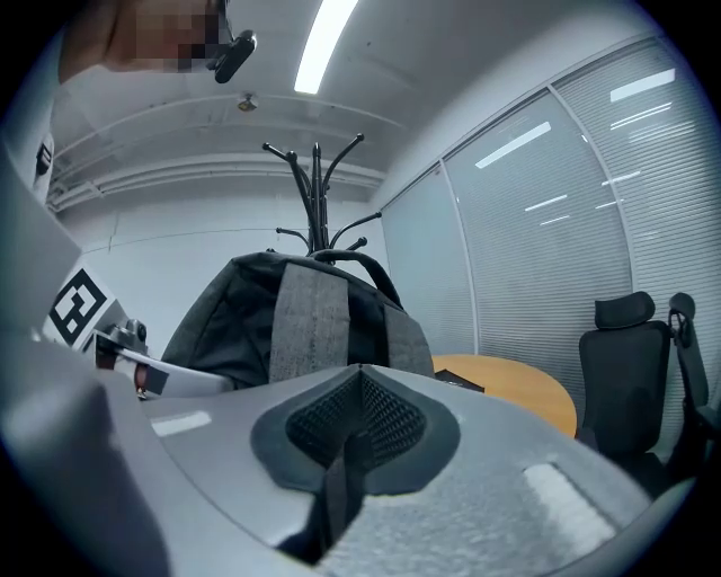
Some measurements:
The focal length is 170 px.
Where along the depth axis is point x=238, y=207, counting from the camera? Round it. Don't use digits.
one hundred sixty-two centimetres

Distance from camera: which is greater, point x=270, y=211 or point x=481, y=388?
point x=270, y=211

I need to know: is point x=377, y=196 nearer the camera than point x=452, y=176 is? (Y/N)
N

